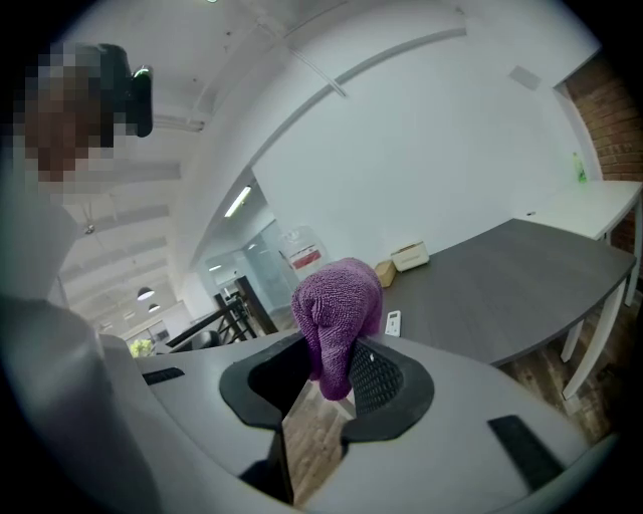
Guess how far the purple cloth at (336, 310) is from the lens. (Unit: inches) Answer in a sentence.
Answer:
Its depth is about 3.2 inches.
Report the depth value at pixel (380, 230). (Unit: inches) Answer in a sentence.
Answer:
I'd estimate 37.4 inches.
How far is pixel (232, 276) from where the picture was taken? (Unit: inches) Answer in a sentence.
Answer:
I'd estimate 164.9 inches.
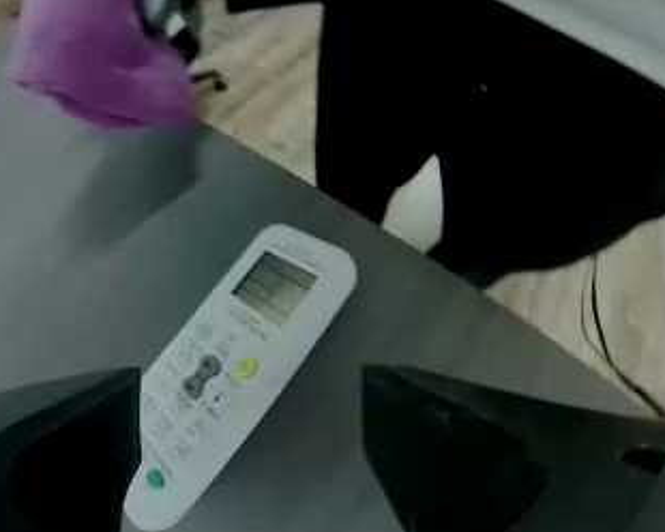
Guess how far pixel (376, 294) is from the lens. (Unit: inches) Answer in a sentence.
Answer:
Its depth is about 6.2 inches.
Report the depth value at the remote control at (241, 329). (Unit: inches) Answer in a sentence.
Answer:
I'd estimate 5.1 inches.
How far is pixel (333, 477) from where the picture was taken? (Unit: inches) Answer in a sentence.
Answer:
I'd estimate 5.1 inches.
